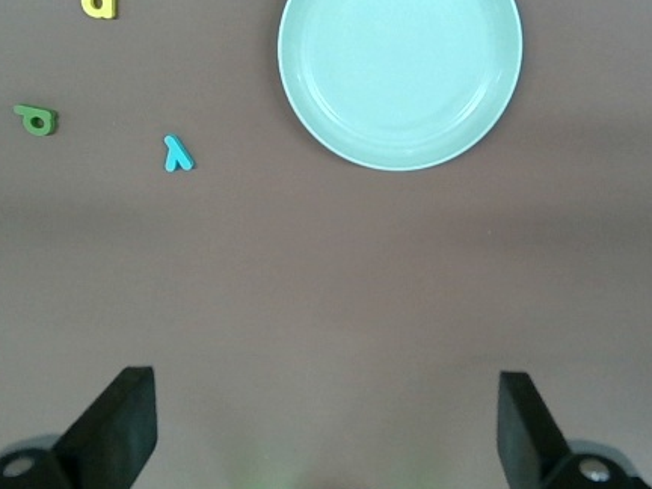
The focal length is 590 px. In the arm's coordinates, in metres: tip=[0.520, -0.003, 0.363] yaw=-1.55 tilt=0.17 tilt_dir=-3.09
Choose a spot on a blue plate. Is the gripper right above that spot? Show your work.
Blue plate: at (402, 26)
Going straight down, the gripper lands at: (351, 123)
Error right in the image ≈ 0.044 m
Error up in the image ≈ 0.081 m
Image right, in the arm's axes = (cos(yaw), sin(yaw)) = (cos(-1.55), sin(-1.55)) = (0.021, -1.000)
Image up, in the arm's axes = (-sin(yaw), cos(yaw)) = (1.000, 0.021)
Move = error right × image right + error up × image up = 0.044 × (0.021, -1.000) + 0.081 × (1.000, 0.021) = (0.082, -0.042) m
Goal = tip + move = (0.520, -0.003) + (0.082, -0.042) = (0.602, -0.045) m
Distance to move = √(0.082² + (-0.042)²) = 0.092 m
Lined up (within 0.02 m)? 0.092 ≥ 0.02, so no
